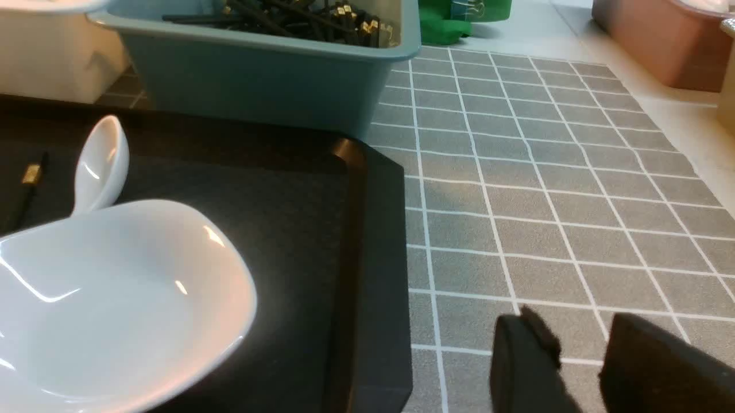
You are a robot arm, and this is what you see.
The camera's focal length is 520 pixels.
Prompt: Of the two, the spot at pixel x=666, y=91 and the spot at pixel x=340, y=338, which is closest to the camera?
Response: The spot at pixel x=340, y=338.

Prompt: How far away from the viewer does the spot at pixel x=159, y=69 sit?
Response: 384 mm.

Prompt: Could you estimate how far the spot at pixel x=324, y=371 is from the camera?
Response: 269 mm.

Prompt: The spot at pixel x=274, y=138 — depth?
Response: 425 mm.

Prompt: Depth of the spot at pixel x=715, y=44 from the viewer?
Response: 646 mm.

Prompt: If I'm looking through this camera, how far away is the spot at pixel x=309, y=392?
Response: 259 mm.

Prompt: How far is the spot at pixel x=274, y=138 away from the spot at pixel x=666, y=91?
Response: 520 mm.

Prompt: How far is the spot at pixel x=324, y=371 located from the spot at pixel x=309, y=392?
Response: 14 mm.

